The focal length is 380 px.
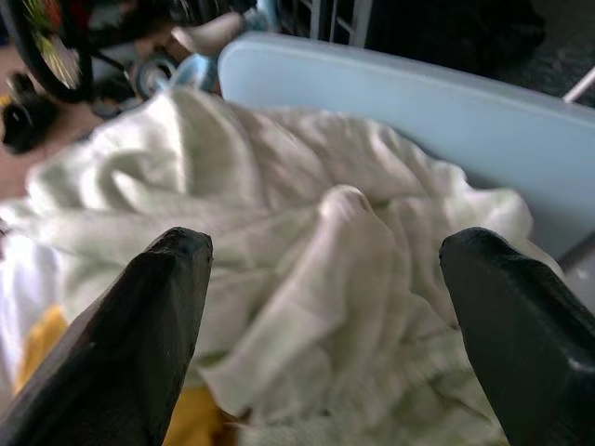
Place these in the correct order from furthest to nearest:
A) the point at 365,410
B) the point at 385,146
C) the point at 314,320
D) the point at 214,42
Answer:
the point at 214,42 > the point at 385,146 > the point at 365,410 > the point at 314,320

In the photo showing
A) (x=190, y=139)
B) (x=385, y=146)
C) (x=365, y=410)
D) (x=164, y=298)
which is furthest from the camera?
(x=385, y=146)

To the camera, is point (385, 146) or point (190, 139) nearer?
point (190, 139)

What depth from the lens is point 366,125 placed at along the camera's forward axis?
12.47 inches

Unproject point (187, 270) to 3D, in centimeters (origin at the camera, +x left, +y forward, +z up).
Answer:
(2.5, 8.4, -1.2)

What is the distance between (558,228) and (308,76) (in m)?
0.250

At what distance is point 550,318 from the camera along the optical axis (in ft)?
0.203

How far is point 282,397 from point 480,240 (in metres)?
0.090

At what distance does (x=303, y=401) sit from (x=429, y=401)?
0.271 feet

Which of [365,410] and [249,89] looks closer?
[365,410]

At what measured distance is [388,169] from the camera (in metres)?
0.289

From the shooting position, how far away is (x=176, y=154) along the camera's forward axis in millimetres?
217

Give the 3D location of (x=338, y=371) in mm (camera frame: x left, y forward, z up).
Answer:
(-16, 152, -61)

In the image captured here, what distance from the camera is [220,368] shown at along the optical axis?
0.442 ft

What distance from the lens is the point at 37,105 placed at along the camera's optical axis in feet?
3.805

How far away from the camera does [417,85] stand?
0.303m

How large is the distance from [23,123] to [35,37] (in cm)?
24.9

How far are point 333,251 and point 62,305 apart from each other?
133 millimetres

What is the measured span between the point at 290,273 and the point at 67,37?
1.338m

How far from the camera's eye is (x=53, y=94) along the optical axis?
1.114m

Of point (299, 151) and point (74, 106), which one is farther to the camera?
point (74, 106)

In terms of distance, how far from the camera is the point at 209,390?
14.7cm

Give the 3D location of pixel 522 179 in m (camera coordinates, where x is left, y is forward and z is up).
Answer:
(-0.183, 0.310, 0.032)
